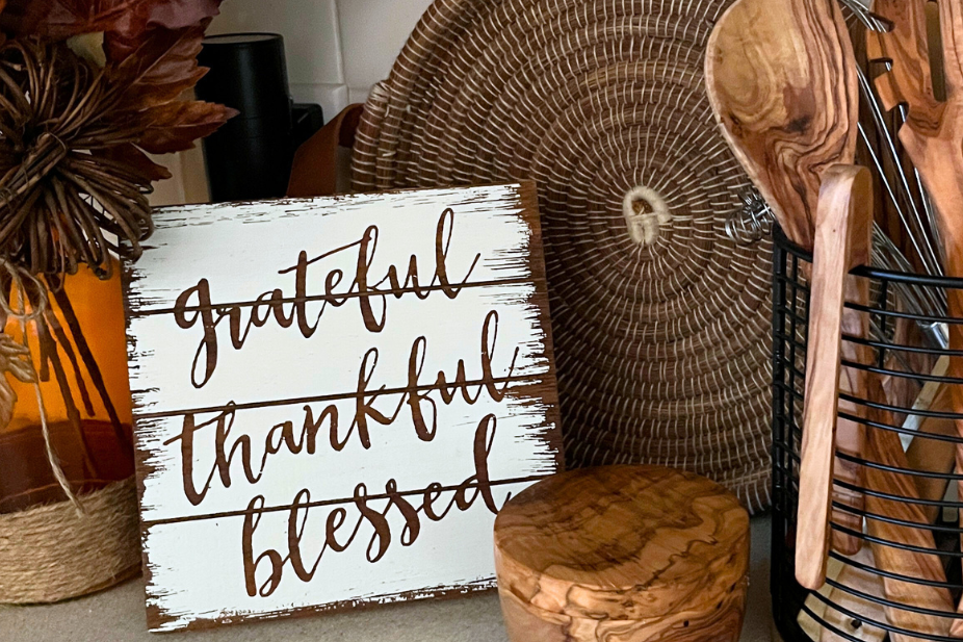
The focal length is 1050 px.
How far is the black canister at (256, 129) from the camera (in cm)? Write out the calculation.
Edges: (259, 33), (259, 198)
Real size ≈ 11.6 cm
Apparent size = 198 − 33 = 165 px
Distance from the camera = focal length × real size ÷ apparent size = 1050 × 11.6 ÷ 165 = 73.8 cm
